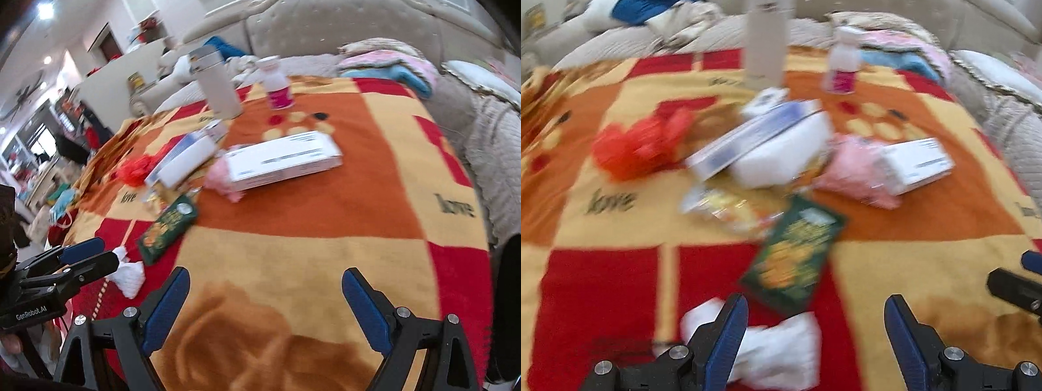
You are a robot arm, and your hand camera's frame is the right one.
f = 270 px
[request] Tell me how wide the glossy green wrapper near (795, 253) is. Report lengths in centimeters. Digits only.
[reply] 5
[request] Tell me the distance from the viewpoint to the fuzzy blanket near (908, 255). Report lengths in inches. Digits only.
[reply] 9
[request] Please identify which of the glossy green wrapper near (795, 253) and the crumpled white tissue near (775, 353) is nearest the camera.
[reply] crumpled white tissue
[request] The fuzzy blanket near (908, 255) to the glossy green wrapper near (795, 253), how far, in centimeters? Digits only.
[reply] 10
